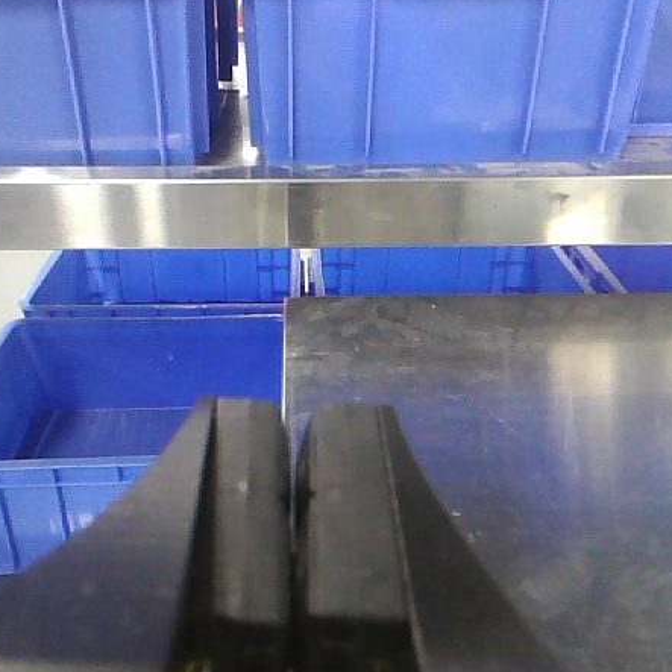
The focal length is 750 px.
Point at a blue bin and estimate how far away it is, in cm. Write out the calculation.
Position in the image: (399, 59)
Edge pixels: (249, 60), (643, 60)
Apparent size = 643 − 249 = 394 px
True size ≈ 31.6 cm
Depth = focal length × true size / apparent size = 750 × 31.6 / 394 = 60.2 cm
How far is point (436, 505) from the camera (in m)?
0.09
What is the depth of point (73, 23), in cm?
57.4
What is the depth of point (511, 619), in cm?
7.0
